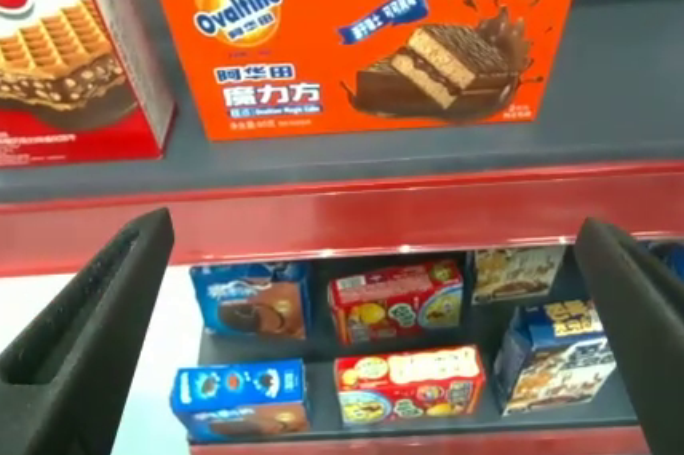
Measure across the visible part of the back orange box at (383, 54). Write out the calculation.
True size: about 16.6 cm
Opposite edges: (179, 54), (553, 54)
Size in the image = 553 - 179 = 374 px
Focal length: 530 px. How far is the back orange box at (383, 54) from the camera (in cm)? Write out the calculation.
Depth = focal length * true size / size in the image = 530 * 16.6 / 374 = 23.5 cm
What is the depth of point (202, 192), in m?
0.259
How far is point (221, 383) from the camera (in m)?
0.517
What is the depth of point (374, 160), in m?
0.254
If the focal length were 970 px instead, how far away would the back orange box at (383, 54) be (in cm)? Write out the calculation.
Depth = focal length * true size / size in the image = 970 * 16.6 / 374 = 43.1 cm
